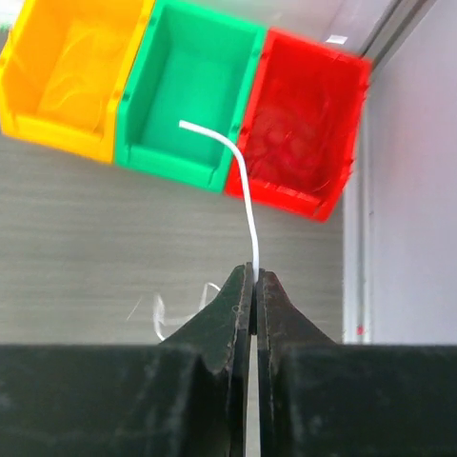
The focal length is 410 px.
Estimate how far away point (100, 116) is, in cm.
47.6
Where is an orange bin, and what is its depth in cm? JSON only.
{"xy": [62, 69], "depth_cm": 47.9}
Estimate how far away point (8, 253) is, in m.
0.440
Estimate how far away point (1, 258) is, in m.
0.439
